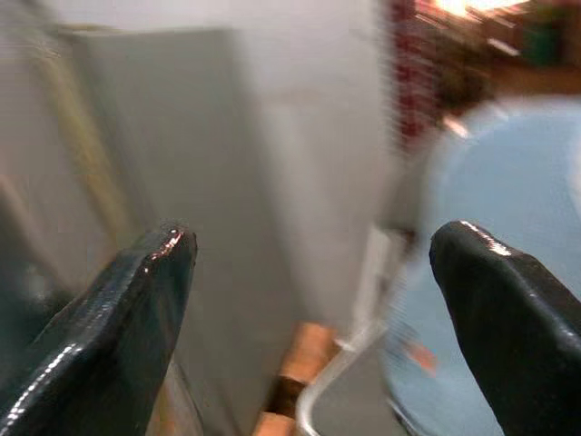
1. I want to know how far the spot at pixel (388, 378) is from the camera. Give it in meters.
roughly 0.514 m
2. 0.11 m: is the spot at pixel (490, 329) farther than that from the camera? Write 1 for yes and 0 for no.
0
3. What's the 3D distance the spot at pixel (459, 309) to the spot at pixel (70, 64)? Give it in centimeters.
roughly 49.9 cm
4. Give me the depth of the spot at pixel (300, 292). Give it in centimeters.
roughly 103.0 cm
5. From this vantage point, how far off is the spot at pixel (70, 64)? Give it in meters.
roughly 0.434 m
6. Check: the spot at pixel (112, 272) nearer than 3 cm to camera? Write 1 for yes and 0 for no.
0
